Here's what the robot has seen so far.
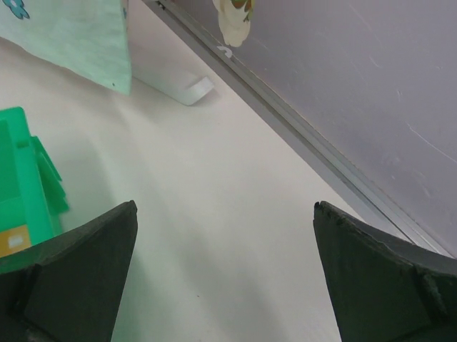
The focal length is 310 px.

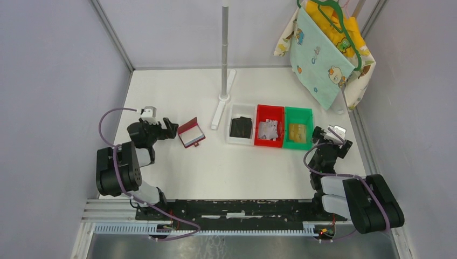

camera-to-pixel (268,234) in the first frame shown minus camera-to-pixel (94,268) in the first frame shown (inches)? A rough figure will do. 6
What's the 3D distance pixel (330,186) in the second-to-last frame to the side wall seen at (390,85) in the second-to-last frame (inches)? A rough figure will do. 4
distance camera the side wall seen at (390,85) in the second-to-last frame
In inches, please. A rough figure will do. 11
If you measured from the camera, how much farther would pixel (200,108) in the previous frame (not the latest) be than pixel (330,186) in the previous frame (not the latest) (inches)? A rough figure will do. 2
